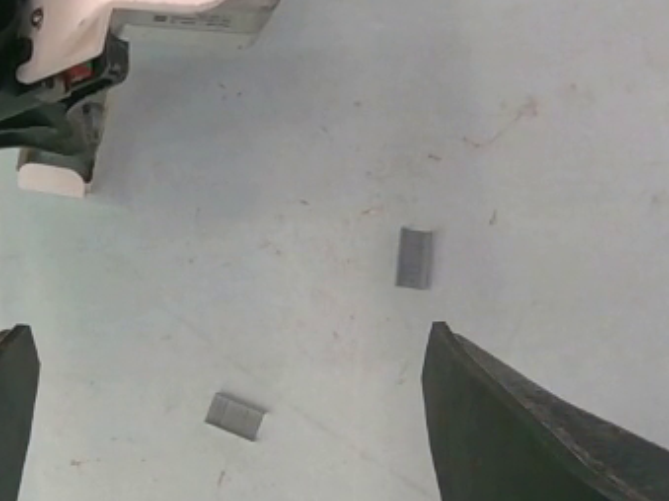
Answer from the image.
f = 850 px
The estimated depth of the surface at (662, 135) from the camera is 41 cm.
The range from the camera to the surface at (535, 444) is 10 cm.
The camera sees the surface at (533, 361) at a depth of 38 cm.
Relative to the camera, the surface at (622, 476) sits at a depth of 9 cm.
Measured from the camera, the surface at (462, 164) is 39 cm away.
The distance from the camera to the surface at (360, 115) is 39 cm.
